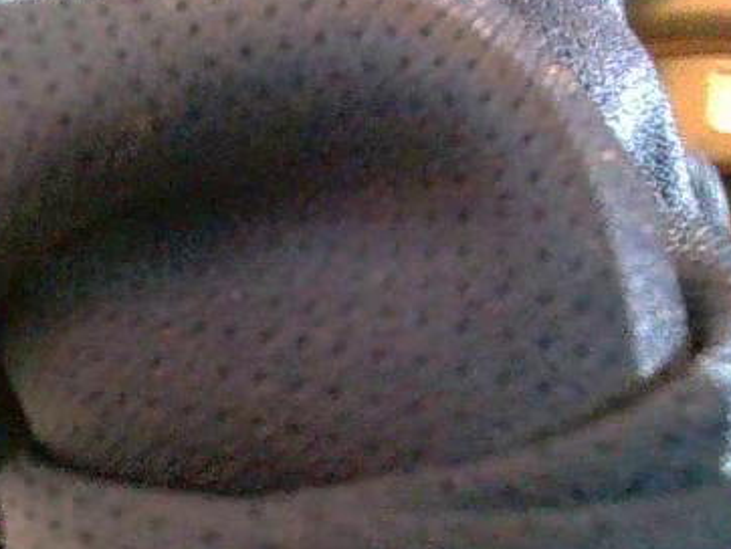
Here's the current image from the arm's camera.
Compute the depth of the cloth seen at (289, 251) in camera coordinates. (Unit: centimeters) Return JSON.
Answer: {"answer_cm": 6.7}
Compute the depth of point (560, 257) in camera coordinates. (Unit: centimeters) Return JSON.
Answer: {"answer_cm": 6.6}
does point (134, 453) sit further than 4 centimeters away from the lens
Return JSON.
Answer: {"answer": true}
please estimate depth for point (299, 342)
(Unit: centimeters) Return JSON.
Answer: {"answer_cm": 6.5}
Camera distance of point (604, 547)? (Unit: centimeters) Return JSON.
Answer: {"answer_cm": 6.5}
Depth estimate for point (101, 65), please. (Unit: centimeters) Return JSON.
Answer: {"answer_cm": 6.0}
